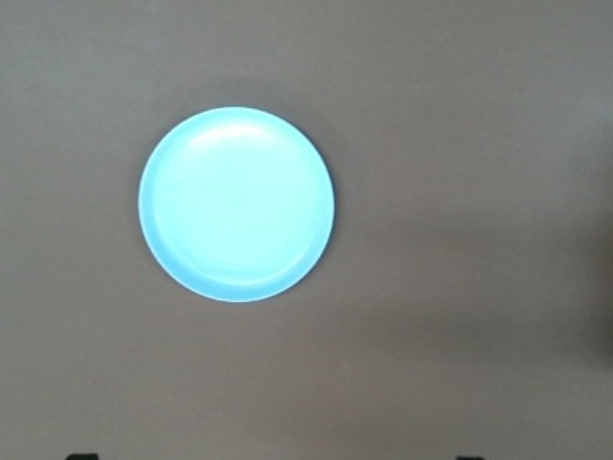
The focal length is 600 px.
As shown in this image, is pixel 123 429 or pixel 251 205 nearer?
pixel 251 205

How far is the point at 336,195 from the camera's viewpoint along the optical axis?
0.59 metres

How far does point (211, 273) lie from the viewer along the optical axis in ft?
1.97

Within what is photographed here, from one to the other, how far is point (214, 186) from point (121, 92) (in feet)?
0.41

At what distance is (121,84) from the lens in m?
0.58

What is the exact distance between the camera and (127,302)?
609 millimetres

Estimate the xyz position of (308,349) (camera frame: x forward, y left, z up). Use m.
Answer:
(0.611, -0.002, -0.123)

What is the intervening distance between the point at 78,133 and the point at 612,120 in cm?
51.5

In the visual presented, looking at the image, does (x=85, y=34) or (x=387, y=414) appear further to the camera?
(x=387, y=414)

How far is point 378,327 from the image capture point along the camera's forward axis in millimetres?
607

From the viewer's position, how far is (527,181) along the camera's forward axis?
1.918ft

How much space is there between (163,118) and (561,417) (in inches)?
19.98

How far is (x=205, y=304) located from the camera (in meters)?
0.61

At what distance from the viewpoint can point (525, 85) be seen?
0.57m

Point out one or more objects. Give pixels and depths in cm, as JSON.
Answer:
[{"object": "blue plate", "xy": [236, 203], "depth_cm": 58.9}]

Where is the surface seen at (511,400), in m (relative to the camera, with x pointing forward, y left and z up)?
(0.614, -0.214, -0.178)

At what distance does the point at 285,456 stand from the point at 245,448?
44mm
